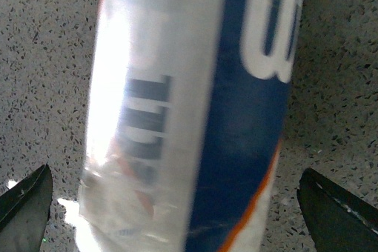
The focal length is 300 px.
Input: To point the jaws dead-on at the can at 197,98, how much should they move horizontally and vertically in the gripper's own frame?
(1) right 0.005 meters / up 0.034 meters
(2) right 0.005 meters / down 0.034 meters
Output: 1
